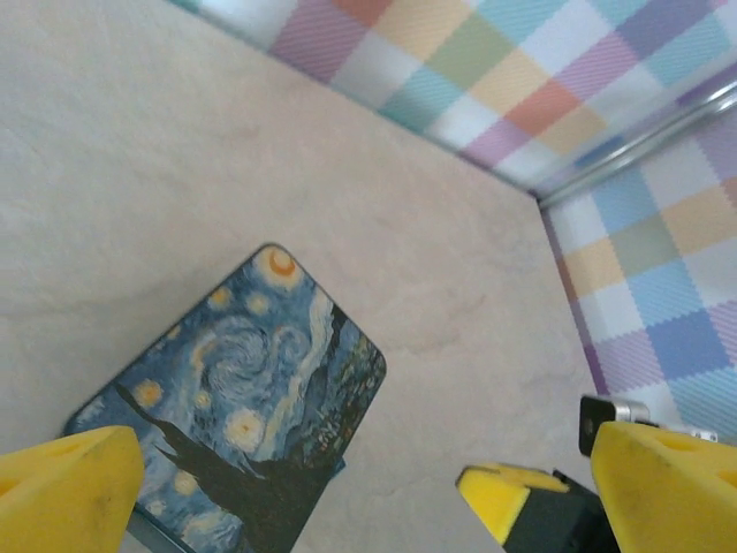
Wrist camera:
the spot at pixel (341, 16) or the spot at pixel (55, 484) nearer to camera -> The spot at pixel (55, 484)
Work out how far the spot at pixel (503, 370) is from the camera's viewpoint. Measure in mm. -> 558 mm
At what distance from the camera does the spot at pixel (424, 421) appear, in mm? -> 439 mm
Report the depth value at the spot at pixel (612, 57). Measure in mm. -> 615 mm
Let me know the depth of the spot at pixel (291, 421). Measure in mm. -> 268 mm
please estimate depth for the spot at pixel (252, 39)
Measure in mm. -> 519 mm
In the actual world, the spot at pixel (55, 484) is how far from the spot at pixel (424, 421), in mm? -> 400 mm
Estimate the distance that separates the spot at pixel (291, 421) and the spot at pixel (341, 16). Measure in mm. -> 454 mm
